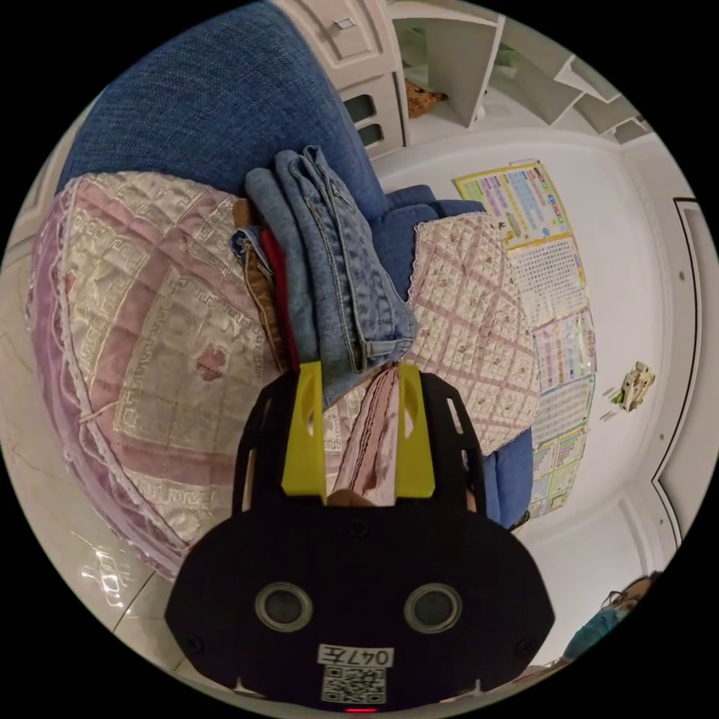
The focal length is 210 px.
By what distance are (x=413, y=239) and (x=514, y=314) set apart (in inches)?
54.17

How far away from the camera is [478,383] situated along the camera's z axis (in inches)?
79.43

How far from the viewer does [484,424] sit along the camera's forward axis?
215.6 centimetres

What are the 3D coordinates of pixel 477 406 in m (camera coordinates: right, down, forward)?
(1.234, 0.437, 2.082)

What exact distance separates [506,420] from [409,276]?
205.2 centimetres

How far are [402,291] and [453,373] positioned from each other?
3.060 feet

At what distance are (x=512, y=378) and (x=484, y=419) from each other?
0.58 m

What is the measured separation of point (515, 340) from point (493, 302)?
0.53m

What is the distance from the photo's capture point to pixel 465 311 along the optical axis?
184.0 centimetres

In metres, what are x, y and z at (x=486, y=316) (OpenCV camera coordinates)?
(1.228, -0.506, 1.874)

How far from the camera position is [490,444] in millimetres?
2265

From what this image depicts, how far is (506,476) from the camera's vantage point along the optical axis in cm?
253.6

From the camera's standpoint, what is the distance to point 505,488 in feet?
8.47

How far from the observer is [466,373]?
1.98 m

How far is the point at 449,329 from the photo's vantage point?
1858mm

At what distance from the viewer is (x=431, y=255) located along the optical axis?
5.537 feet

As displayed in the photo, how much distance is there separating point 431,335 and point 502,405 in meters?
1.27

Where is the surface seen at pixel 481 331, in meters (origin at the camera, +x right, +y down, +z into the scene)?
(1.169, -0.353, 1.900)
